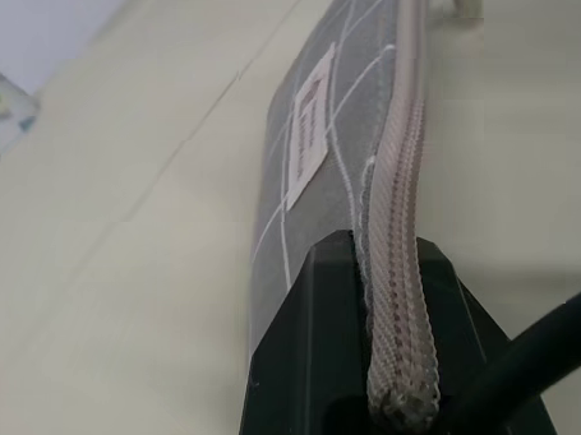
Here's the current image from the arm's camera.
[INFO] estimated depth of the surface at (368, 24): 13.9 cm.
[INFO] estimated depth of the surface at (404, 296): 6.5 cm.
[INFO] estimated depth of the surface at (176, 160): 31.5 cm.
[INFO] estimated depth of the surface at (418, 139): 8.5 cm.
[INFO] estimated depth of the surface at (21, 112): 52.4 cm.
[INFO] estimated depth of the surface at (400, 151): 8.2 cm.
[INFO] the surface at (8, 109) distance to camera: 51.6 cm.
